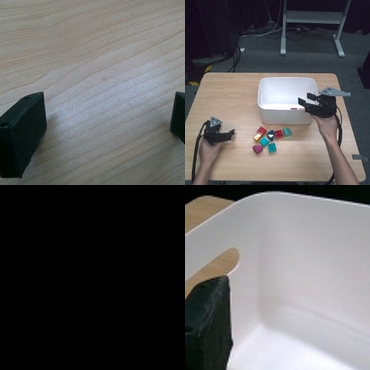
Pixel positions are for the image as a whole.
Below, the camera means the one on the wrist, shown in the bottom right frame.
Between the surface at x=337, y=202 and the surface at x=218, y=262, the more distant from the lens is the surface at x=218, y=262.
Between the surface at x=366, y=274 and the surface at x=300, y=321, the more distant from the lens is the surface at x=300, y=321.
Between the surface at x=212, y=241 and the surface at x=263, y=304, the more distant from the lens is the surface at x=263, y=304.
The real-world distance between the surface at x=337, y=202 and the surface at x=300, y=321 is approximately 0.150 metres.
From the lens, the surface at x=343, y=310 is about 0.348 metres away.
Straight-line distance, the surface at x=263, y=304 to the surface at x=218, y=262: 0.159 metres.
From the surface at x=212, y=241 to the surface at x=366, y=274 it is 0.144 metres.
